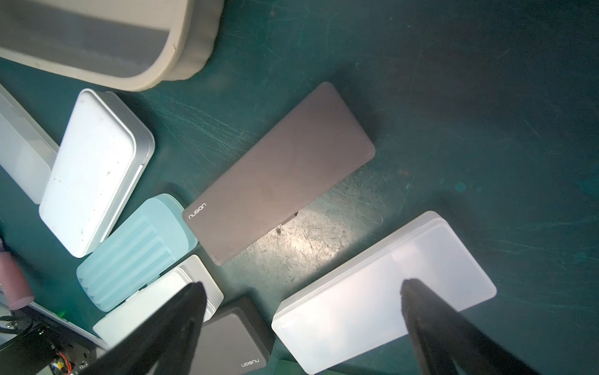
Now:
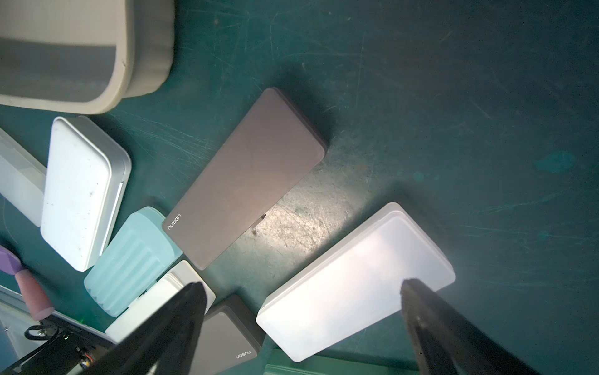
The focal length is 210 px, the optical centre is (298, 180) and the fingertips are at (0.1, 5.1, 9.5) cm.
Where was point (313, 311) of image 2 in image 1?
[335, 319]
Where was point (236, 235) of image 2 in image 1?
[264, 230]
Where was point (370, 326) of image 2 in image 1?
[392, 341]
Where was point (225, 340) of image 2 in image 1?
[233, 344]
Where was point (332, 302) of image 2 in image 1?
[358, 311]
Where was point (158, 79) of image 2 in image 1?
[195, 67]
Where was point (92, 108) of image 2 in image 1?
[129, 85]
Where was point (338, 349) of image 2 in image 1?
[352, 364]
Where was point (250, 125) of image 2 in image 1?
[299, 117]
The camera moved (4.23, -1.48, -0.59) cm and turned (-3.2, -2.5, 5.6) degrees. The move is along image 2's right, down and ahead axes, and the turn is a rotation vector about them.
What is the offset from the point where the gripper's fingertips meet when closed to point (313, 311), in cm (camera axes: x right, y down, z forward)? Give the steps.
Same point in image 1: (335, 319)
Lens distortion: small
Without the rotation = (335, 319) rotated by (3.2, 2.5, -5.6) degrees = (356, 299)
Shift in x = 356 - 313 = 43 px
Pixels from centre = 356 - 298 = 58 px
Depth = (focal length * move right - pixels from centre * move ahead) / shift = (210 * 4.23 - 58 * (-0.59)) / 43 = (888.3 - (-34.22)) / 43 = 922.52 / 43 = 21.5 cm
Right of the camera ~ 1.5 cm
Down from the camera ~ 12.5 cm
From the fingertips = (right, down, depth) - fingertips = (1.5, 12.5, 21.5) - (0.1, 5.1, 9.5) = (1.4, 7.4, 12.0) cm
Is that point where the fingertips would close? no
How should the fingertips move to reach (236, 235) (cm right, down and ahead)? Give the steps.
Same point in image 1: (264, 230)
Lens distortion: small
Without the rotation = (264, 230) rotated by (3.2, 2.5, -5.6) degrees = (278, 220)
Shift in x = 278 - 236 = 42 px
Pixels from centre = 278 - 298 = -20 px
Depth = (focal length * move right - pixels from centre * move ahead) / shift = (210 * 4.23 - (-20) * (-0.59)) / 42 = (888.3 - 11.8) / 42 = 876.5 / 42 = 20.9 cm
Right of the camera ~ -6.2 cm
Down from the camera ~ 5.1 cm
From the fingertips = (right, down, depth) - fingertips = (-6.2, 5.1, 20.9) - (0.1, 5.1, 9.5) = (-6.3, 0.0, 11.4) cm
Is that point where the fingertips would close? no
